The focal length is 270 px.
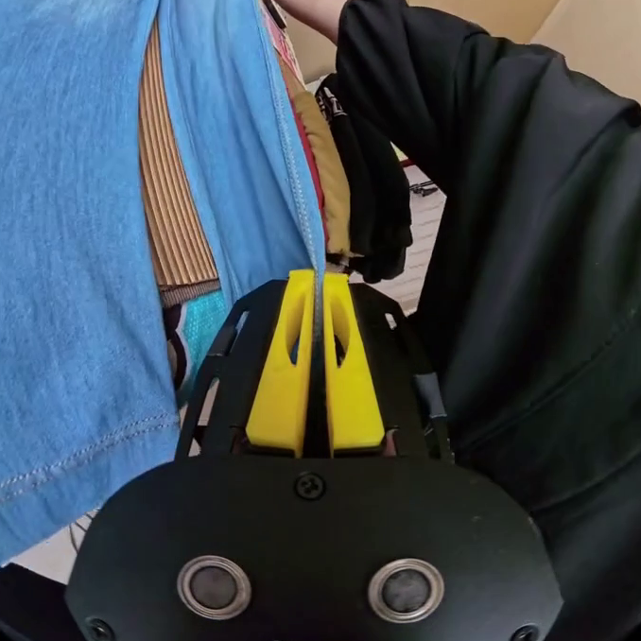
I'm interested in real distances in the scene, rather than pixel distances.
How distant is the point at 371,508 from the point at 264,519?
2.2 centimetres

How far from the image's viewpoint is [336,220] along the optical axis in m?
0.509

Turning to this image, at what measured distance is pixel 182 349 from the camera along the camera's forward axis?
197 mm

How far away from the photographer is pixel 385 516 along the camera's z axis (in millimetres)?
47

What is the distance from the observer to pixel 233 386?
3.03 inches

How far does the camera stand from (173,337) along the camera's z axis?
0.188 metres

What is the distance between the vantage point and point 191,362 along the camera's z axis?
0.676 ft

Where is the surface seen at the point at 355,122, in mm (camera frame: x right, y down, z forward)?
(76, -428, 476)

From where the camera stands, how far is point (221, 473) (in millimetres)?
52

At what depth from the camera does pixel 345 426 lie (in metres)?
0.069

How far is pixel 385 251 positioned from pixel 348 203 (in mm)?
218

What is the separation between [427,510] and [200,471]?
0.049m

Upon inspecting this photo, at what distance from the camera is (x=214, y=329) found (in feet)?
0.758

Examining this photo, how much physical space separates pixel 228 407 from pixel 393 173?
574mm

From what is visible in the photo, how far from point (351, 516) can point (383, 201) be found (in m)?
0.574

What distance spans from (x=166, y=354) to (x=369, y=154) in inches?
21.39

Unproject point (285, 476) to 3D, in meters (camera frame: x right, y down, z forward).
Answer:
(-0.007, 0.034, 0.053)

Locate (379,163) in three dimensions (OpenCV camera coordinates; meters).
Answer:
(0.127, -0.332, 0.496)
